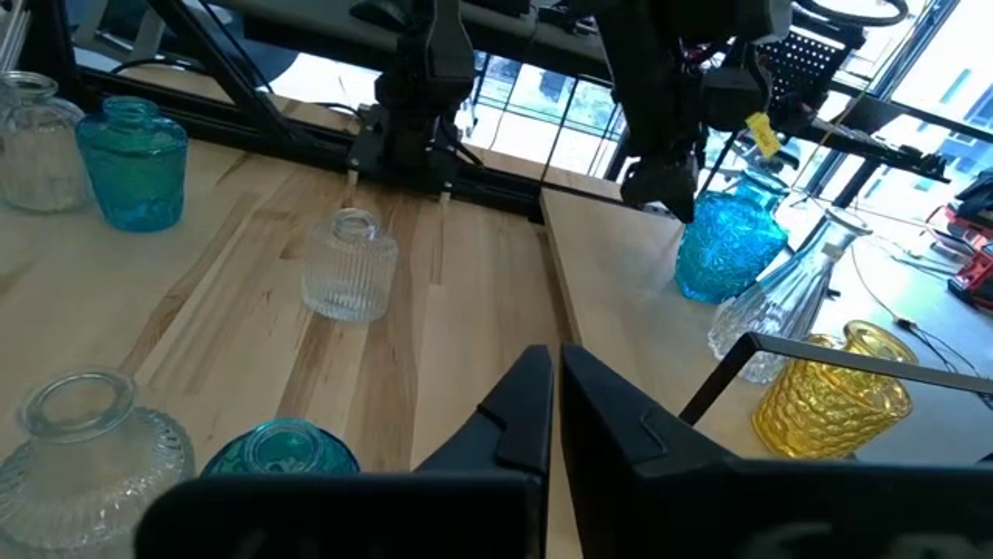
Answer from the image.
Input: To set a cup down as far from the blue vase at (x=132, y=142) as possible, which side of the image should it go on, left or right? Answer in JSON.
Output: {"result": "right"}
Input: Scrolling through this picture from its lower end, which of the blue vase at (x=132, y=142) or the amber vase at (x=829, y=406) do you come across first? Answer in JSON.
Output: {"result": "the amber vase"}
Input: To push the blue vase at (x=132, y=142) off the farther of the photo's left and right edges, which side of it do I poke, right or left? Answer in JSON.
Output: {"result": "left"}
